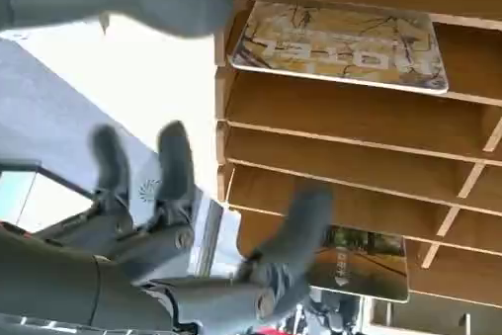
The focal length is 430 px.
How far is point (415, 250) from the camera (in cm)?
22.2
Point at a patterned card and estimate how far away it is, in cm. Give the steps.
Position in the image: (371, 46)
Edges: (244, 30), (440, 55)
Size in pixels = √((440 - 244)² + (55 - 30)²) = 198 px
Actual size ≈ 5.6 cm
Depth = focal length × actual size / size in pixels = 430 × 5.6 / 198 = 12.2 cm
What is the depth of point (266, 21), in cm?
13.2
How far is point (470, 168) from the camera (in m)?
0.171
